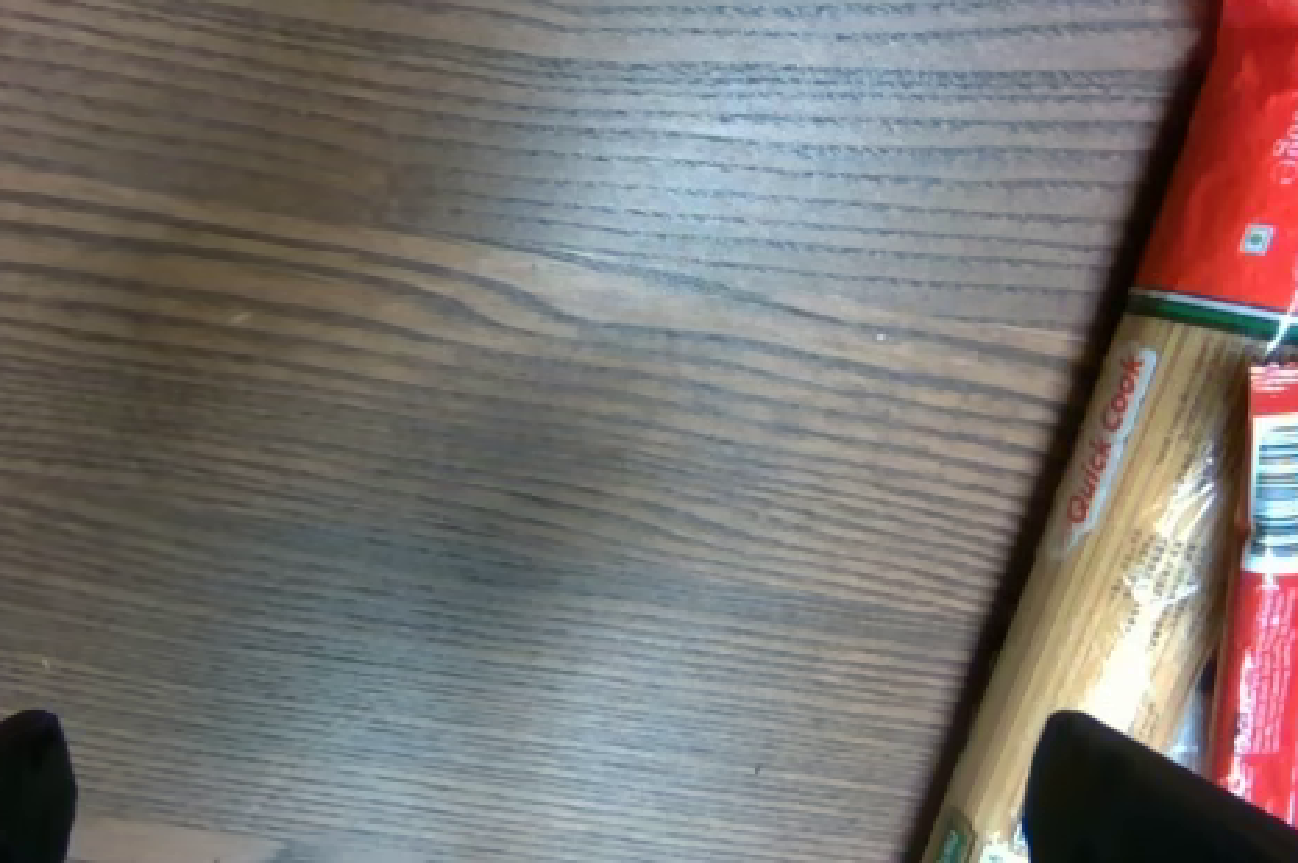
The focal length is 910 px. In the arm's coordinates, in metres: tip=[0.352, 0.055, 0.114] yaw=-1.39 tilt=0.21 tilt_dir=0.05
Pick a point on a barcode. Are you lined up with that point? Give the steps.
Barcode: pixel (1296, 441)
Spot straight below the gripper: (517, 459)
Error right in the image ≈ 0.151 m
Error up in the image ≈ 0.016 m
Image right, in the arm's axes = (cos(yaw), sin(yaw)) = (cos(-1.39), sin(-1.39)) = (0.180, -0.984)
Image up, in the arm's axes = (-sin(yaw), cos(yaw)) = (0.984, 0.180)
Move = error right × image right + error up × image up = 0.151 × (0.180, -0.984) + 0.016 × (0.984, 0.180) = (0.043, -0.146) m
Target = tip + move = (0.352, 0.055) + (0.043, -0.146) = (0.395, -0.091) m
Length of the move = √(0.043² + (-0.146)²) = 0.152 m
Lined up (within 0.02 m)? 0.152 ≥ 0.02, so no
